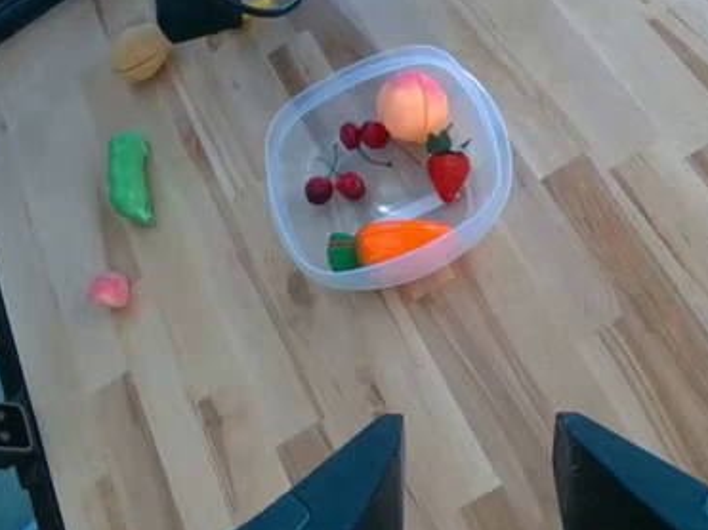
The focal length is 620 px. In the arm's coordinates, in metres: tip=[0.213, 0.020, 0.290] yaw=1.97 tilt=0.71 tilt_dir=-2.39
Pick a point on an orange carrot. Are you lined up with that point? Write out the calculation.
Orange carrot: at (401, 237)
Going straight down, the gripper lands at: (582, 502)
Error right in the image ≈ -0.110 m
Error up in the image ≈ 0.181 m
Image right, in the arm's axes = (cos(yaw), sin(yaw)) = (cos(1.97), sin(1.97)) = (-0.389, 0.921)
Image up, in the arm's axes = (-sin(yaw), cos(yaw)) = (-0.921, -0.389)
Move = error right × image right + error up × image up = -0.110 × (-0.389, 0.921) + 0.181 × (-0.921, -0.389) = (-0.124, -0.172) m
Goal = tip + move = (0.213, 0.020) + (-0.124, -0.172) = (0.089, -0.152) m
Distance to move = √((-0.124)² + (-0.172)²) = 0.212 m
Lined up (within 0.02 m)? 0.212 ≥ 0.02, so no
